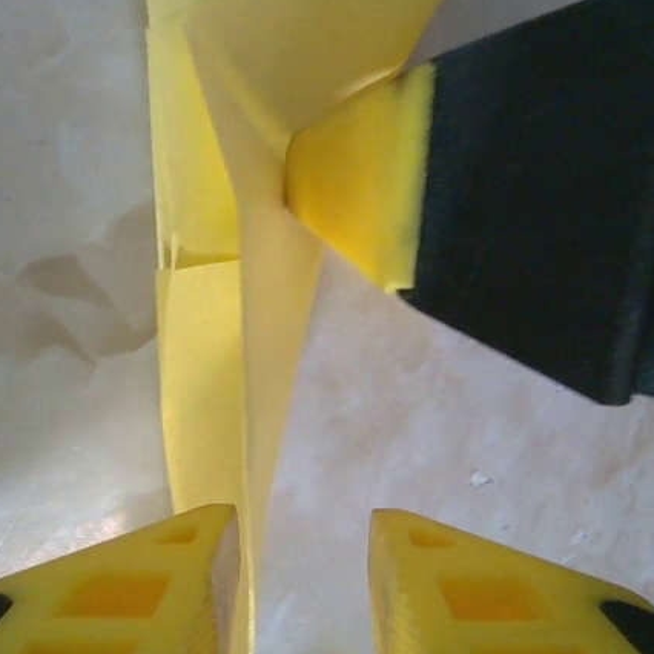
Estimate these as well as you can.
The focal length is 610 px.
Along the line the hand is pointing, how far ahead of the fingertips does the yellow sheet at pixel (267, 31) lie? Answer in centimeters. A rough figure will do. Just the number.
7

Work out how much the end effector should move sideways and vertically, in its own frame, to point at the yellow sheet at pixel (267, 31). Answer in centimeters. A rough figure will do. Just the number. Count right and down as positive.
(-1, -7)

